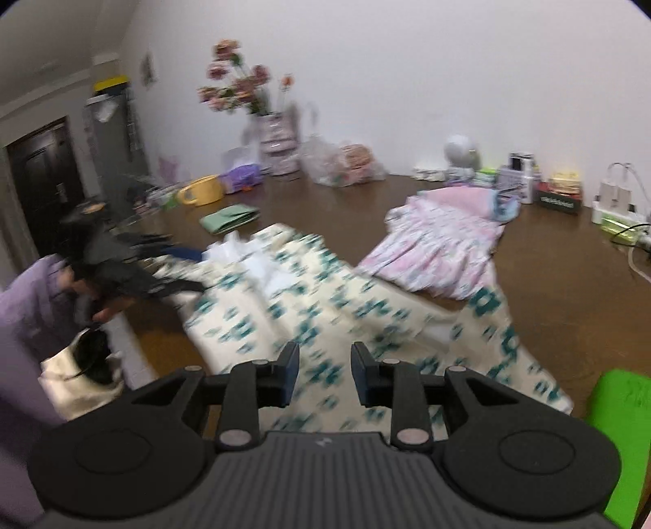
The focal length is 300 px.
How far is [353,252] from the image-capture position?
44.7 centimetres

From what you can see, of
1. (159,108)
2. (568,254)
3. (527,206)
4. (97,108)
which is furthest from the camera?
(97,108)

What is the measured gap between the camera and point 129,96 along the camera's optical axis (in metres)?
2.40

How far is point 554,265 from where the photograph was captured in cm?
33.2

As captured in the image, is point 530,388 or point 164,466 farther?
point 530,388

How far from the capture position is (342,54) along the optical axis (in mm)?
746

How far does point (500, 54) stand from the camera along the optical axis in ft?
1.53

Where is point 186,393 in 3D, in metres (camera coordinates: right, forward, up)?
(-0.038, 0.071, -0.031)

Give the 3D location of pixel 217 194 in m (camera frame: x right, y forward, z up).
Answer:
(-0.352, 0.883, 0.264)

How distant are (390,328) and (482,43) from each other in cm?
69.3

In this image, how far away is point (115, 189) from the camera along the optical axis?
285.4 centimetres

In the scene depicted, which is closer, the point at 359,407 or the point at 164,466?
the point at 164,466

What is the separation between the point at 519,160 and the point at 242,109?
1222mm

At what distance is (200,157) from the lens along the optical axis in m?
1.78

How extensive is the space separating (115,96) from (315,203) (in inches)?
137.06

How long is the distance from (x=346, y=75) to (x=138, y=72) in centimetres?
259.3

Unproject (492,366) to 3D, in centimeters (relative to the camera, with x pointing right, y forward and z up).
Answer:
(12.4, 20.1, -6.7)

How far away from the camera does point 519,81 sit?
47.4 cm

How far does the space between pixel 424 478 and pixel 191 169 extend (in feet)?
7.67

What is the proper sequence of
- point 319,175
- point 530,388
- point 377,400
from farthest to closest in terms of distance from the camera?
point 319,175 > point 530,388 > point 377,400

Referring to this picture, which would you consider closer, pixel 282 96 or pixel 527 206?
pixel 527 206

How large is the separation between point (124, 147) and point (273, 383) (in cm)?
387.3

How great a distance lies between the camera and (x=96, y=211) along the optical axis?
268 millimetres
